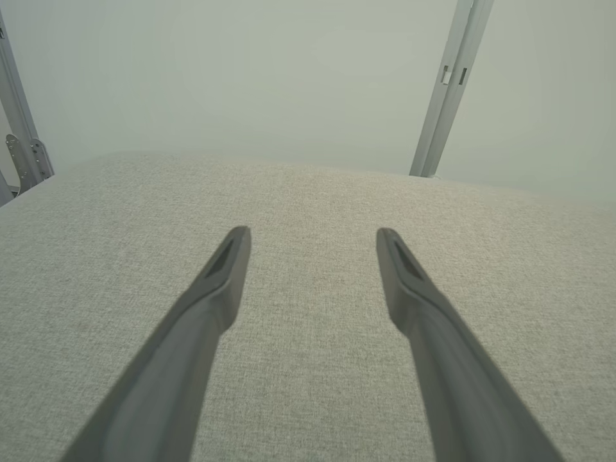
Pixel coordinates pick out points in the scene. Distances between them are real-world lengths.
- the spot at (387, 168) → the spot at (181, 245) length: 62.9cm
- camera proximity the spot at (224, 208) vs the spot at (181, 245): The spot at (181, 245)
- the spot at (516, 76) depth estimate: 67.1cm
